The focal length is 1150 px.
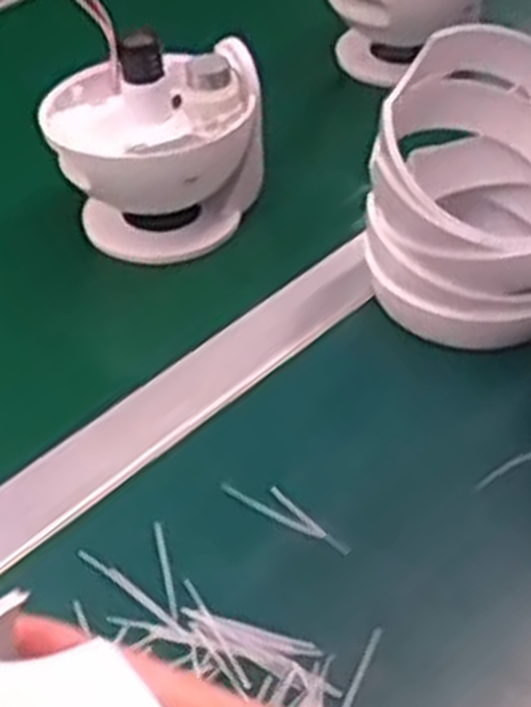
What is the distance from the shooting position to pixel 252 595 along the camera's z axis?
485 millimetres

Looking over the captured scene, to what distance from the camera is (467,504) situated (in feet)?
1.703

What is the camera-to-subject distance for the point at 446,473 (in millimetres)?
531

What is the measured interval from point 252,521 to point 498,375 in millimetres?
155

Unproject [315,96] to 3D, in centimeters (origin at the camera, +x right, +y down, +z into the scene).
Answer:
(3.7, -19.1, 87.0)

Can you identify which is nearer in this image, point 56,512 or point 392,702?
point 392,702

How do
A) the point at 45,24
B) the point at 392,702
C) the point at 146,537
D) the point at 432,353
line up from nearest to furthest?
the point at 392,702
the point at 146,537
the point at 432,353
the point at 45,24

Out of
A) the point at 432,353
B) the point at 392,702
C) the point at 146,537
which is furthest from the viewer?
the point at 432,353

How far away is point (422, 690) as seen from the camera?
17.47 inches

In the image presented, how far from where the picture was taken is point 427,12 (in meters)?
0.765

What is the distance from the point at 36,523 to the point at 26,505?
0.014 metres

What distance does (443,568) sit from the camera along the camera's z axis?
1.613 ft

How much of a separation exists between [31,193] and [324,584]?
50.6cm

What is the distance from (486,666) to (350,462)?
121mm

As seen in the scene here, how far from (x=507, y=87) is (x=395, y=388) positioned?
17.9 cm

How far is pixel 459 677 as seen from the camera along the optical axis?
1.471 feet

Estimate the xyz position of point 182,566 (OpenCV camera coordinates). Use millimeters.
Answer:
(-36, 93, 492)

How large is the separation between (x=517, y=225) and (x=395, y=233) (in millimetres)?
118

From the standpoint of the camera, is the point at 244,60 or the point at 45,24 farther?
the point at 45,24

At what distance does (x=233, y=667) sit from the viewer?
0.457 metres

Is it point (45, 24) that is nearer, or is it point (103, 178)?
point (103, 178)

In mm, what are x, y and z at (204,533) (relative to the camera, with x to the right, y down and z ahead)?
(-27, 80, 508)

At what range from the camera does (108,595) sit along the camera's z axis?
0.484 m
